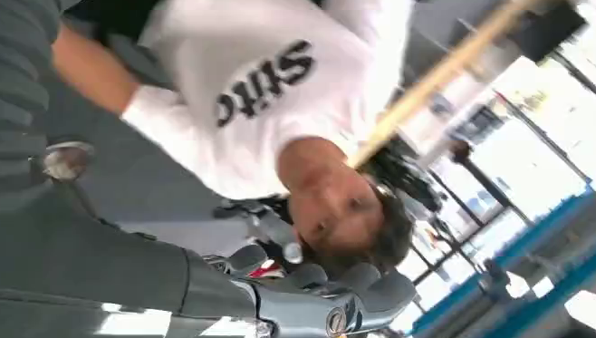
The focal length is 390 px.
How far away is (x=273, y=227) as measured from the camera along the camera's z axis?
1658mm

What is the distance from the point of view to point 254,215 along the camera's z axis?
1.70 meters

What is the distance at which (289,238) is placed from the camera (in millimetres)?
1636

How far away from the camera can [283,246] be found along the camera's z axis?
1.63 meters
